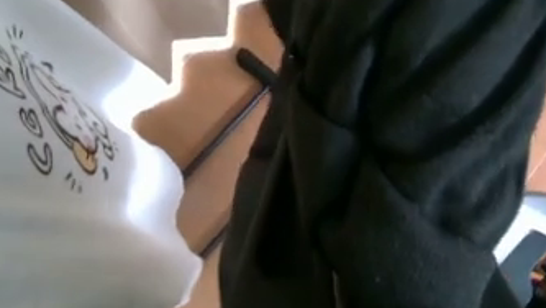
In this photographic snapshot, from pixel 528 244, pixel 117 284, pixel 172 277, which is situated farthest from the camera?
pixel 528 244

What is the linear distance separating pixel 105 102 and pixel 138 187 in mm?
148

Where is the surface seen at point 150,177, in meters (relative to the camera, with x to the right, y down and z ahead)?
(-0.171, 0.033, 0.775)

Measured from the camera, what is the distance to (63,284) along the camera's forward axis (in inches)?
14.60

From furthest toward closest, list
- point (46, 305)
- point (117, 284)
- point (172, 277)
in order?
1. point (172, 277)
2. point (117, 284)
3. point (46, 305)

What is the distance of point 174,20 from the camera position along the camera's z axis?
1144mm

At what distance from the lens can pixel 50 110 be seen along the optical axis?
0.519 metres

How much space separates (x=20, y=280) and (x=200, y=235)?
89.6 centimetres

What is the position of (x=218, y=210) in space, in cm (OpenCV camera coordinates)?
(-11.7, 12.6, 122.5)

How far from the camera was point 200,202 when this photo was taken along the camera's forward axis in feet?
4.048

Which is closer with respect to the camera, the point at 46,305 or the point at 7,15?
the point at 46,305

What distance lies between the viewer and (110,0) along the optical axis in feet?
2.897

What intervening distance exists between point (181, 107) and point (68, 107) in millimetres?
715

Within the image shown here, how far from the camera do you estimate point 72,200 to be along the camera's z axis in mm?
508

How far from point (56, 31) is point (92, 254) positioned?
1.071ft

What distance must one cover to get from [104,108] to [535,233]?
0.763 meters

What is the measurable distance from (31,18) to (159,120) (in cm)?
69.1

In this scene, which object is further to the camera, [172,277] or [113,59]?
[113,59]

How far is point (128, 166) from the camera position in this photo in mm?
691

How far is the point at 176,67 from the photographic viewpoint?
128.4cm

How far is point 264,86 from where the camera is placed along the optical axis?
1.273 meters

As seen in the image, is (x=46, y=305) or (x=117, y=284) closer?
(x=46, y=305)

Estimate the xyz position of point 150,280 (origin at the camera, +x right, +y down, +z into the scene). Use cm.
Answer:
(-10.6, 11.1, 48.1)
